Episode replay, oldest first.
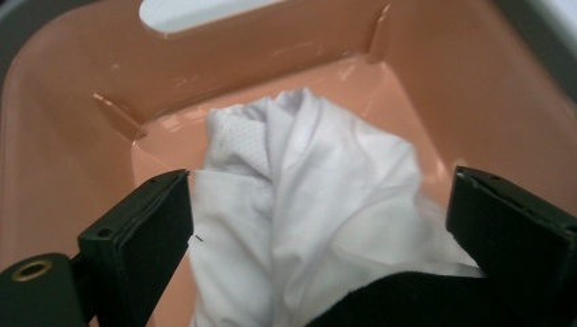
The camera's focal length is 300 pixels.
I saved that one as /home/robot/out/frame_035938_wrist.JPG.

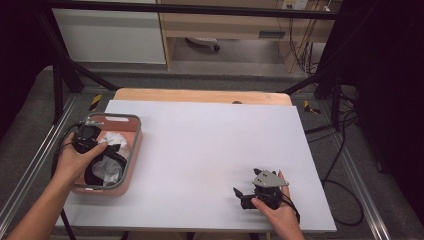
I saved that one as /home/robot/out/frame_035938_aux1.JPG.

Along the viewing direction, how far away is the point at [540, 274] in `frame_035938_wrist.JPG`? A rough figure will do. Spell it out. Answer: sixty-five millimetres
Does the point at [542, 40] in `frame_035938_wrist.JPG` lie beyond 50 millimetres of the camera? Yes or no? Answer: yes
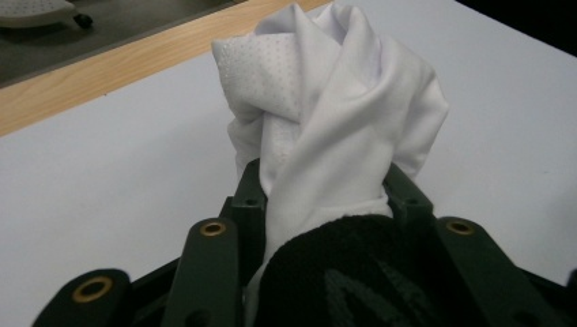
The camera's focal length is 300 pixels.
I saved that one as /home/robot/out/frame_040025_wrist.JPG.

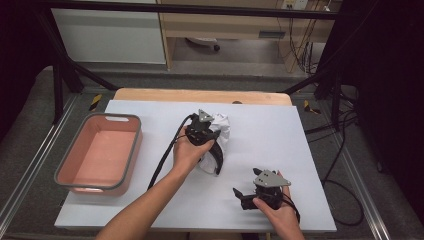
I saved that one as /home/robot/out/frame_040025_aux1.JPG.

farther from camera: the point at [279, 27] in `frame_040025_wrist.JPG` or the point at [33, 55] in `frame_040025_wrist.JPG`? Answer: the point at [33, 55] in `frame_040025_wrist.JPG`
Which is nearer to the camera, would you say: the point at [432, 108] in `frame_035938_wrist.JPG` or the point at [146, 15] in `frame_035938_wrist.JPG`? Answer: the point at [146, 15] in `frame_035938_wrist.JPG`
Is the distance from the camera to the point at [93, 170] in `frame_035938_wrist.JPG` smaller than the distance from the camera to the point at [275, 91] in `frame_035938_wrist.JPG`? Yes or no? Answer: yes
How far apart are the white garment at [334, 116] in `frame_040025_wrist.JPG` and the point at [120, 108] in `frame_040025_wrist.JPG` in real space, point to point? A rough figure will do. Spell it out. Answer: two hundred twenty-seven millimetres
